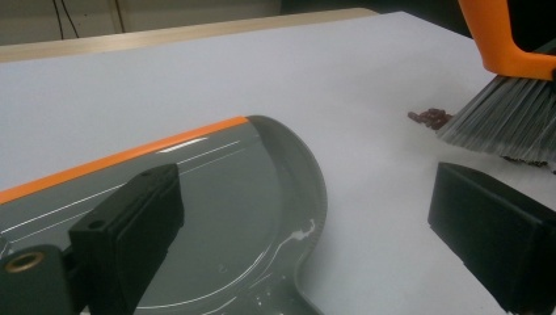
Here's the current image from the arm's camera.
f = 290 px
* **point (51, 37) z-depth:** 1.113 metres
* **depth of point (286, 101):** 0.294 metres
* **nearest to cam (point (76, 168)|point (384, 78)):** Point (76, 168)
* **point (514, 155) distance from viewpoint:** 0.216 metres
